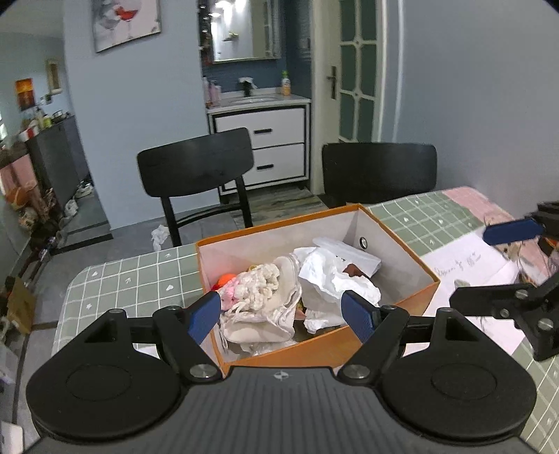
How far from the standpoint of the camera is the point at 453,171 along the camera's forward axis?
0.866 meters

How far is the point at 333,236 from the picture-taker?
476 mm

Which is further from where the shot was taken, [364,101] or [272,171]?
[272,171]

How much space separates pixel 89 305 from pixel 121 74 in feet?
5.069

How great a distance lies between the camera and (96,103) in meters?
1.258

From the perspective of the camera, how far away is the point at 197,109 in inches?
61.57

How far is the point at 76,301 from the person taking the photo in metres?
0.419

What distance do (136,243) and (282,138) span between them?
1.382 metres

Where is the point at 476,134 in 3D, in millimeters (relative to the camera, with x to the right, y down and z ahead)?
(706, -351, 702)

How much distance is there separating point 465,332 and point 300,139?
6.953ft

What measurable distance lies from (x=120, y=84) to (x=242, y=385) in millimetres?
1863

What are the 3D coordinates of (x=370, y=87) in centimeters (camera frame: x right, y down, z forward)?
(53.4, -86.1, 132.4)

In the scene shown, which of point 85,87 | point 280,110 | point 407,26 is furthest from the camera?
point 280,110

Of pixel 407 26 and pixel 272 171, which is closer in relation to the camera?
pixel 407 26

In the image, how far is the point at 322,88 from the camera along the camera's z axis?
1.731 metres

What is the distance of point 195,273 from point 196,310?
40.7 centimetres

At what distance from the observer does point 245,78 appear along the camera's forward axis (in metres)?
1.976

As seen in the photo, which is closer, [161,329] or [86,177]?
[161,329]

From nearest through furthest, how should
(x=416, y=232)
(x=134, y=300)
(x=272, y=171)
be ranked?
(x=134, y=300) < (x=416, y=232) < (x=272, y=171)

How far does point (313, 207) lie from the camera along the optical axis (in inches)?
82.78

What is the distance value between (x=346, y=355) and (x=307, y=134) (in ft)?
6.453

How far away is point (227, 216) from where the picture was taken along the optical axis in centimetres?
204.1

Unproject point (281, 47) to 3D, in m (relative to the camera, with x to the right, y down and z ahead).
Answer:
(0.004, -1.656, 1.932)
